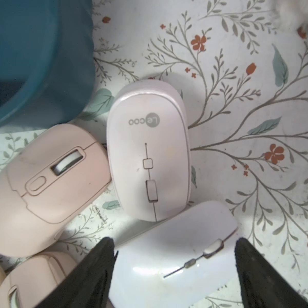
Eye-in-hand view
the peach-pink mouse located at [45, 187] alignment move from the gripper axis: Left: 8.4 cm, up: 1.9 cm
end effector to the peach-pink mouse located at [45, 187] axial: 2.7 cm
